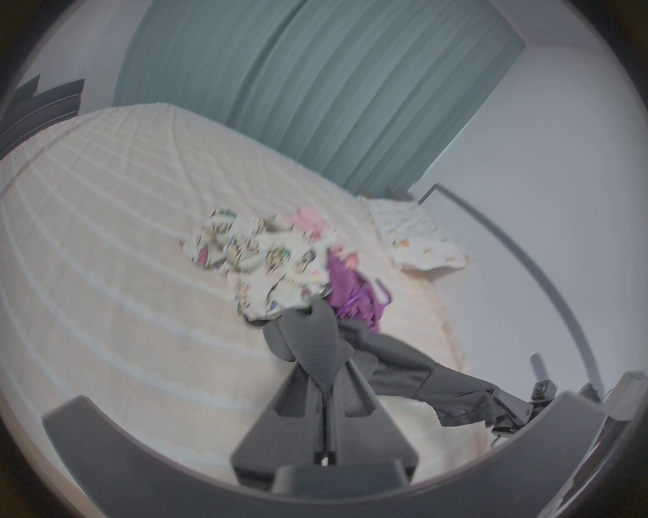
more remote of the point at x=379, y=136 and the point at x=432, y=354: point at x=379, y=136
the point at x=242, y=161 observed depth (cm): 62.5
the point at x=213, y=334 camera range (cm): 21.6
